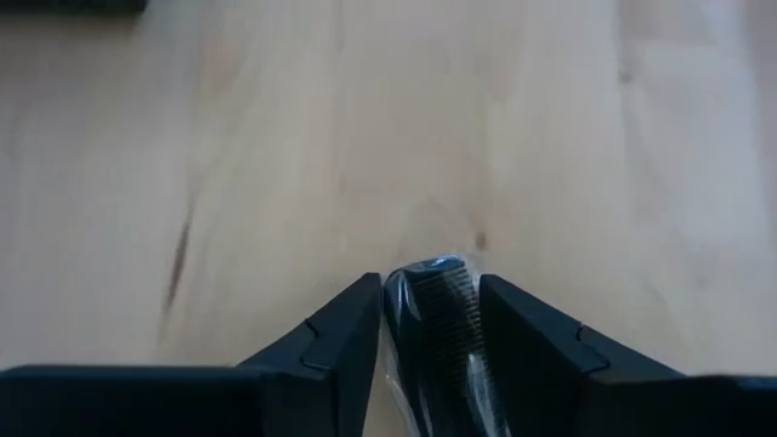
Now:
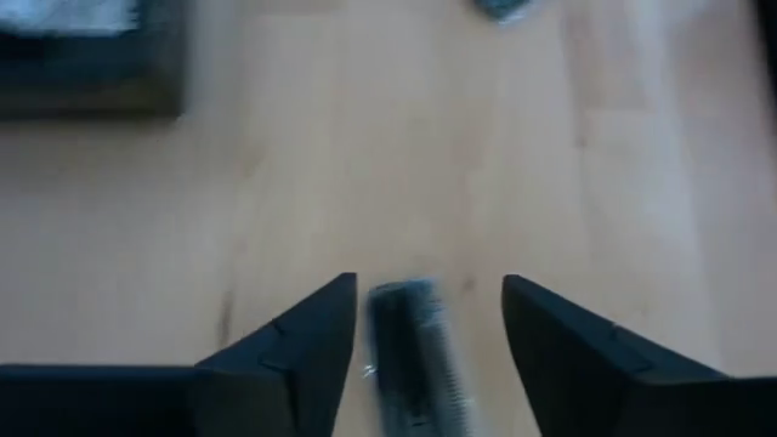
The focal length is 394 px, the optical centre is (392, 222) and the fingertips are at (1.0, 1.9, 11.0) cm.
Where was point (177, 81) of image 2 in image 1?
out of view
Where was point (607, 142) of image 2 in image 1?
[659, 79]
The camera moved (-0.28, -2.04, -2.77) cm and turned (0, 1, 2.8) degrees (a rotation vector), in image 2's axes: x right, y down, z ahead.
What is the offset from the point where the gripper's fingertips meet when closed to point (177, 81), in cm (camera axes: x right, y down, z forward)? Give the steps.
Same point in image 1: out of view, so can't triangulate
Estimated depth ≈ 14.4 cm
Right of the camera = (x - centre x) · depth / focal length = (177 - 392) · 14.4 / 394 = -7.9 cm
Down from the camera = (y - centre y) · depth / focal length = (81 - 222) · 14.4 / 394 = -5.2 cm
Offset = (right, down, depth) - fingertips = (-7.9, -5.2, 14.4) - (1.0, 1.9, 11.0) = (-8.9, -7.1, 3.4) cm
Would the fingertips close on that exact spot? no
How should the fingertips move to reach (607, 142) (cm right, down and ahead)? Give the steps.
Same point in image 1: (659, 79)
Lens distortion: small
Without the rotation = (659, 79) rotated by (0, -1, -2.8) degrees = (642, 68)
Shift in y = 68 - 142 = -74 px
Pixels from centre = 68 - 222 = -154 px
Depth = (focal length · move down - pixels from centre · move ahead) / shift = (394 · (-2.04) - (-154) · (-2.77)) / (-74) = (-803.76 - 426.58) / (-74) = -1230.34 / (-74) = 16.6 cm
Right of the camera = (x - centre x) · depth / focal length = (607 - 392) · 16.6 / 394 = 9.1 cm
Down from the camera = (y - centre y) · depth / focal length = (142 - 222) · 16.6 / 394 = -3.4 cm
Offset = (right, down, depth) - fingertips = (9.1, -3.4, 16.6) - (1.0, 1.9, 11.0) = (8.1, -5.3, 5.6) cm
Would the fingertips close on that exact spot? no
